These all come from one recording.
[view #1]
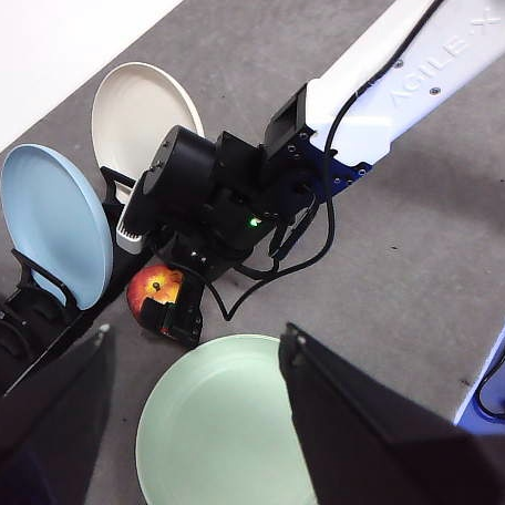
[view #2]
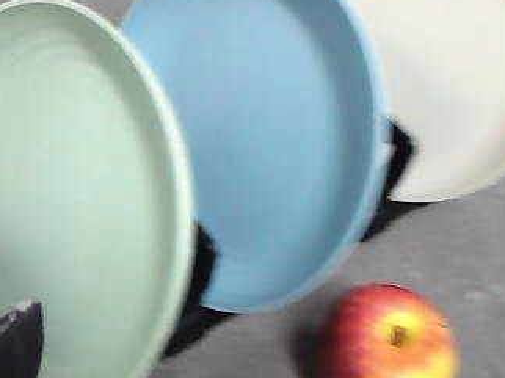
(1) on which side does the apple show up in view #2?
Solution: Right.
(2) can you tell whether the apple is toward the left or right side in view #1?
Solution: Left.
